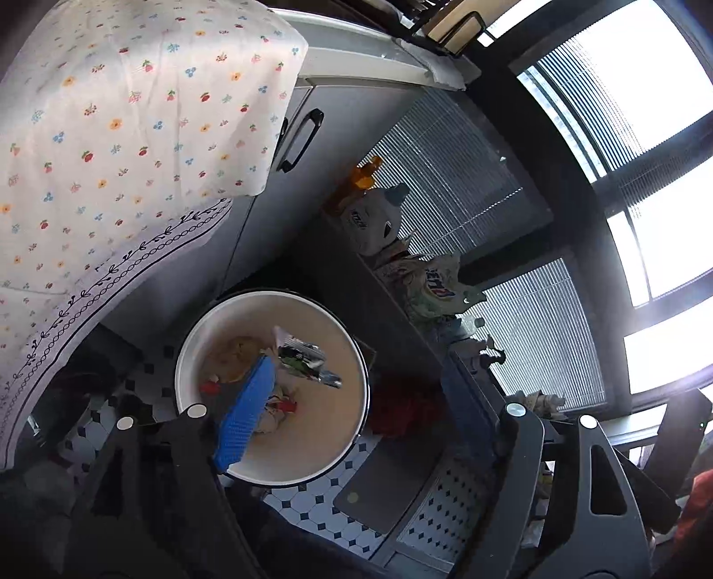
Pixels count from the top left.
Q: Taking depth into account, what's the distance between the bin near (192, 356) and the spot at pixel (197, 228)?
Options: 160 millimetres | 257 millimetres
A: 160 millimetres
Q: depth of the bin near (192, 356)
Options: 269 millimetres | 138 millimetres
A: 269 millimetres
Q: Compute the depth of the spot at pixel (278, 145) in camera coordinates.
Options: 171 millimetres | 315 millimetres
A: 315 millimetres
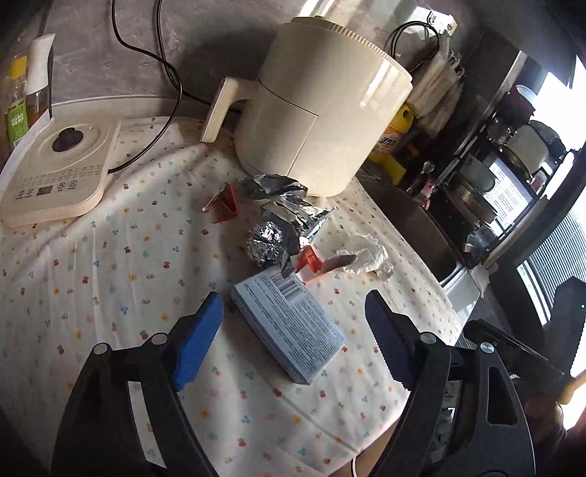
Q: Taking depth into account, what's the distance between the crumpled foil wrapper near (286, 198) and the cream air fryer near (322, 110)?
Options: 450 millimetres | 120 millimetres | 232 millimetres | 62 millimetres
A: 120 millimetres
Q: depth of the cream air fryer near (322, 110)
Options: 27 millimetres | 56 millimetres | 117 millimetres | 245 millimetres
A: 245 millimetres
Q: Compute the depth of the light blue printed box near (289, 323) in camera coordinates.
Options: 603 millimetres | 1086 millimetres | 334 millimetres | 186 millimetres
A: 186 millimetres
